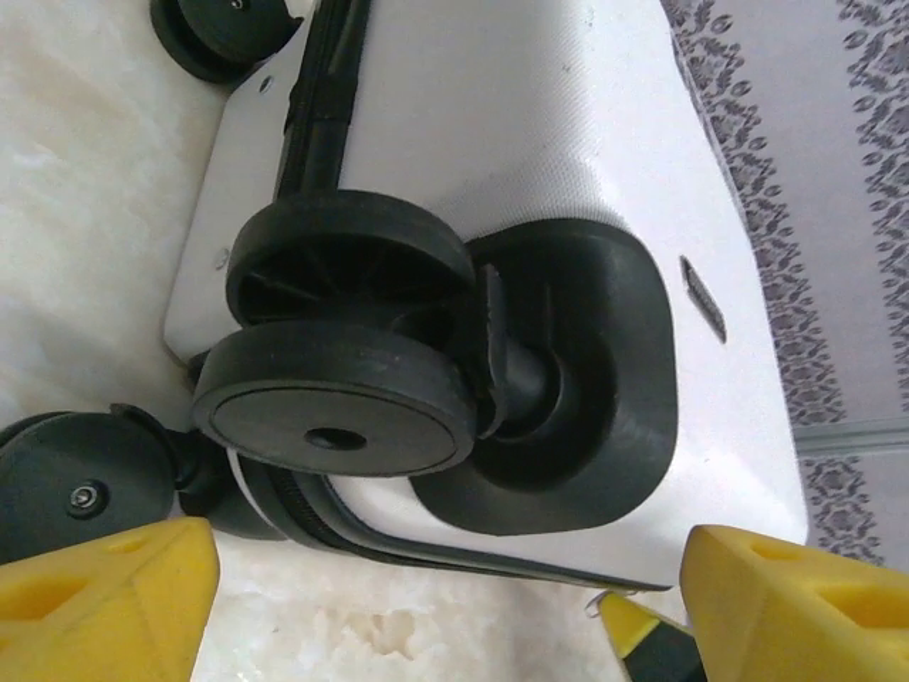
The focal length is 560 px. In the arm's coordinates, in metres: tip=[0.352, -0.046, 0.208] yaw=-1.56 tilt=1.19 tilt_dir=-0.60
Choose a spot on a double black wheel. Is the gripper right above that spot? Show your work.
Double black wheel: at (343, 391)
Going straight down, the gripper lands at: (4, 566)
Offset right in the image ~ -0.017 m (measured in the arm's xy plane; from this camera angle, the point appears right of the landing spot)
Offset up in the image ~ 0.025 m
Image right, in the arm's axes = (cos(yaw), sin(yaw)) = (cos(-1.56), sin(-1.56)) = (0.011, -1.000)
Image up, in the arm's axes = (-sin(yaw), cos(yaw)) = (1.000, 0.011)
Move = offset right * image right + offset up * image up = -0.017 * (0.011, -1.000) + 0.025 * (1.000, 0.011) = (0.025, 0.017) m
New position = tip + move = (0.352, -0.046) + (0.025, 0.017) = (0.377, -0.029) m
Length of the move = sqrt(0.025**2 + 0.017**2) = 0.030 m
Lined up (within 0.02 m)? 0.030 >= 0.02, so no
